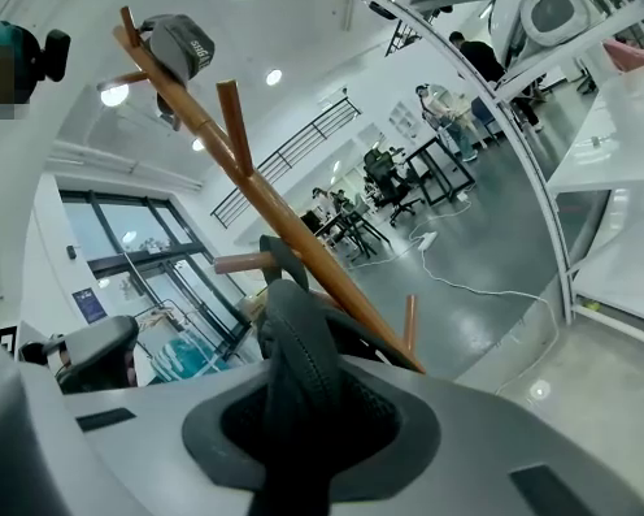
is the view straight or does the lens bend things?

strong wide-angle distortion

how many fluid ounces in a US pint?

16 fluid ounces

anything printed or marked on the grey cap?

yes, some dark lettering

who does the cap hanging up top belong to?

can't tell from a photo

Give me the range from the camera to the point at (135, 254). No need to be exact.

9 feet

